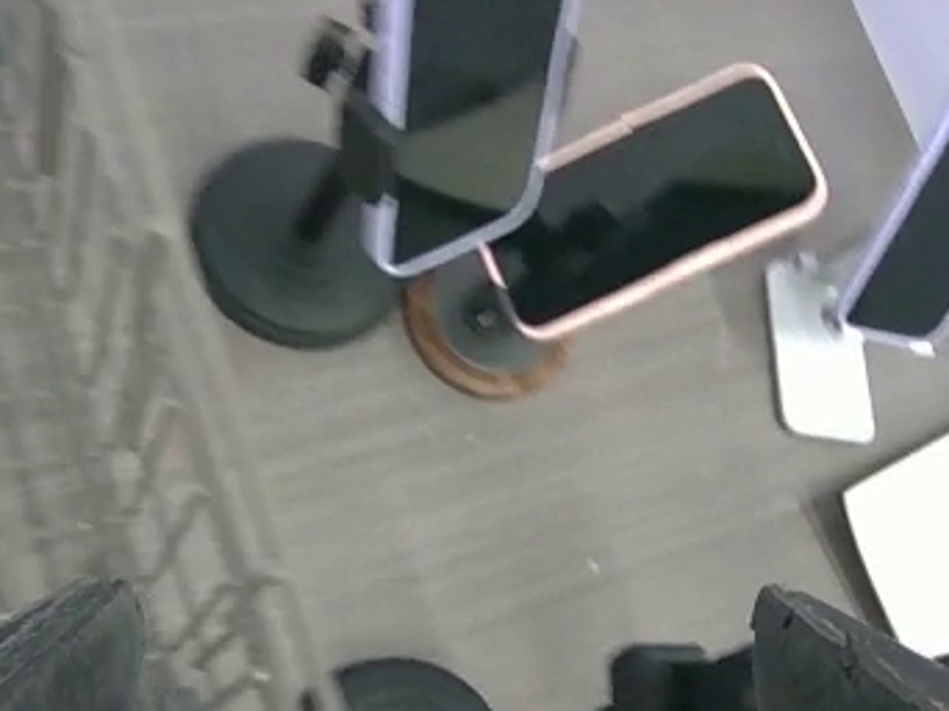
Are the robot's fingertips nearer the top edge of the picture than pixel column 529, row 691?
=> Yes.
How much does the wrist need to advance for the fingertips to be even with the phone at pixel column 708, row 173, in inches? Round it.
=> 13 in in the pointing direction.
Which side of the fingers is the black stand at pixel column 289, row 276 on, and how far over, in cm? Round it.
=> Approximately 8 cm to the left.
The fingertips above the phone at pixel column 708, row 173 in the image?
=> No.
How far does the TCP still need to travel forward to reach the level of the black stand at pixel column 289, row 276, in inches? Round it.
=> I'd say 13 in.
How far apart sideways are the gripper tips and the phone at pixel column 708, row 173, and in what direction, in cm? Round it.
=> Close to 11 cm to the right.
